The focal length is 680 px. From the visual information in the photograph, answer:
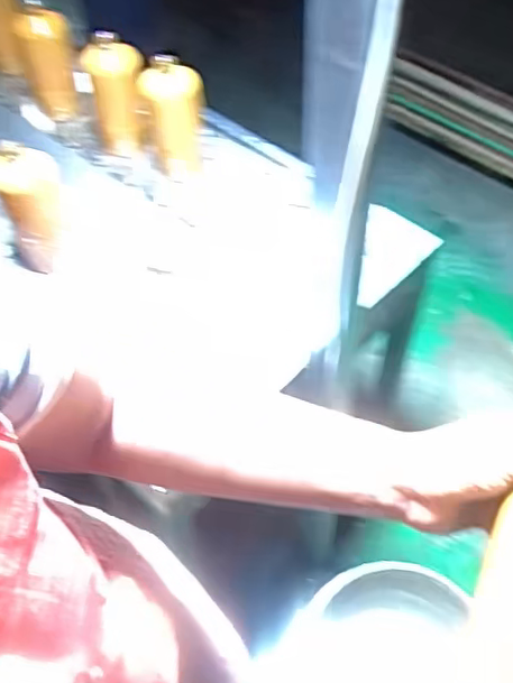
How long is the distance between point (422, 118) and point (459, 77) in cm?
16.4

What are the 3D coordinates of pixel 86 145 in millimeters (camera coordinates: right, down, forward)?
(-283, -330, 1172)

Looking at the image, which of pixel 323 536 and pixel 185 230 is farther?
pixel 323 536

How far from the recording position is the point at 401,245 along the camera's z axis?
991mm

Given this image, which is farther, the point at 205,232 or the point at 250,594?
the point at 250,594

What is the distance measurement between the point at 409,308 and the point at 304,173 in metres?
0.289

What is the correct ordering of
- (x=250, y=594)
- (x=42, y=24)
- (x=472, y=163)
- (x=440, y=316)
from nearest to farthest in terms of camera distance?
(x=42, y=24) → (x=250, y=594) → (x=440, y=316) → (x=472, y=163)

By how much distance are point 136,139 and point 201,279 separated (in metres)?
0.334

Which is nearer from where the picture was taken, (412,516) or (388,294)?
(412,516)

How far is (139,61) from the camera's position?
3.356 feet

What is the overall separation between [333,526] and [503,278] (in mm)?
919

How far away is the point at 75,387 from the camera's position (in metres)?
0.379

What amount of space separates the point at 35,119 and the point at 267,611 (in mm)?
1062

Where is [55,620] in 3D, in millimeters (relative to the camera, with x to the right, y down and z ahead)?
(-89, 124, 306)

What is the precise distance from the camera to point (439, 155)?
6.941ft

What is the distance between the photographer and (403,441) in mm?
426

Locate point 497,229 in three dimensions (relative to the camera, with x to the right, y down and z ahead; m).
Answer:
(0.722, -0.336, 2.010)

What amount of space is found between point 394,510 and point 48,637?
0.716 ft

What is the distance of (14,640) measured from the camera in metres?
0.276

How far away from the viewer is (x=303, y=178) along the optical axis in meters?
1.123

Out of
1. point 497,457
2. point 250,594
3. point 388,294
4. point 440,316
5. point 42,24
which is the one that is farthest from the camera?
point 440,316

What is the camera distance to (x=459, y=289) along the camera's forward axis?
1844 mm

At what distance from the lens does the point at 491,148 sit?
1994 millimetres
